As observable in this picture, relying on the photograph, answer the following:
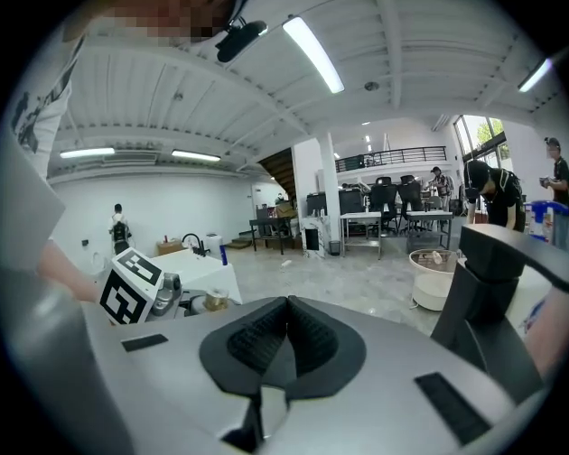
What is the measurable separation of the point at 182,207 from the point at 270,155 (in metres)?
3.32

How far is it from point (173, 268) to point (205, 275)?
0.61 m

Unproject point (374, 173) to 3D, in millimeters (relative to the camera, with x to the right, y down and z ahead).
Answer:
(5279, -3175, 6888)

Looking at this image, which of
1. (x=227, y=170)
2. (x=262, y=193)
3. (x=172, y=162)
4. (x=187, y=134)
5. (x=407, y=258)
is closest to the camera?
(x=407, y=258)

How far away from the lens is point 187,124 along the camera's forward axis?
208.5 cm

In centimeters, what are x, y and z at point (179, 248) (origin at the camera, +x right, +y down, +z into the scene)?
(-250.6, 50.3, 278.0)

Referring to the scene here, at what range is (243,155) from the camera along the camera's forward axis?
378.8 centimetres

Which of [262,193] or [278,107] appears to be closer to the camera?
[278,107]

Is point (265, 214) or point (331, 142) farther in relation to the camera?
point (265, 214)

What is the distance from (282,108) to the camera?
210.6 cm

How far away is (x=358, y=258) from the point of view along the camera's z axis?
8.121 ft

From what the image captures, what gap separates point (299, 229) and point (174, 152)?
12.253 ft

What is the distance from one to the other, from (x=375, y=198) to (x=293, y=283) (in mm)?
2331

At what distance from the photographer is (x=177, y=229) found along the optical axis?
3.80m

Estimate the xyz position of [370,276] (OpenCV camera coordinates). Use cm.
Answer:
(129.9, 74.3, 179.3)

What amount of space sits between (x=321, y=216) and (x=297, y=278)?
52.88 inches

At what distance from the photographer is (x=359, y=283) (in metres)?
1.71

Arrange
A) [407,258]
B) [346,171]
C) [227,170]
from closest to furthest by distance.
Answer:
[407,258] → [227,170] → [346,171]

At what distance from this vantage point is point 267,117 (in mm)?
2467

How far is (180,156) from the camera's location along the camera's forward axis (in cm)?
326.2

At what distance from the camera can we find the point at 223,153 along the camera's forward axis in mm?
3288

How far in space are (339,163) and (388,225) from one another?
654.2 cm

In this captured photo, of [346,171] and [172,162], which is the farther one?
[346,171]
